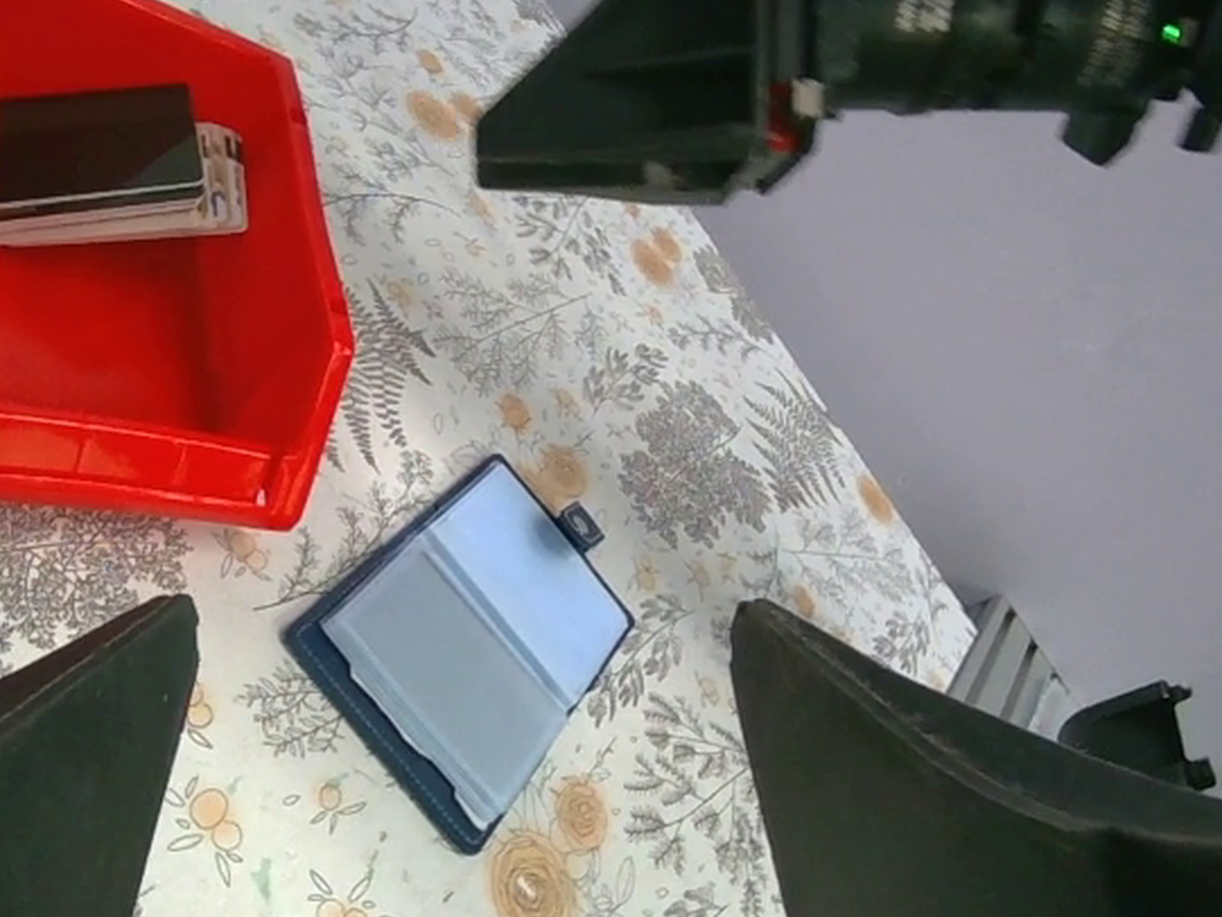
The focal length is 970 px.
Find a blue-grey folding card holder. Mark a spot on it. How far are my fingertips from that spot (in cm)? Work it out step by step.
Where the fingertips would meet: at (465, 614), depth ≈ 14.9 cm
Blue-grey folding card holder: at (457, 644), depth ≈ 37.3 cm
Forward = object depth − fingertip depth = 37.3 − 14.9 = 22.4 cm
Right of the fingertips ≈ -0.6 cm
Down from the fingertips ≈ 4.0 cm
Distance = √(forward² + right² + down²) = √(22.4² + (-0.6)² + 4.0²) = 22.8 cm
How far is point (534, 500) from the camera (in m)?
0.452
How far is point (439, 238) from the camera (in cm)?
52.1
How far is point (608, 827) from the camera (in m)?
0.393
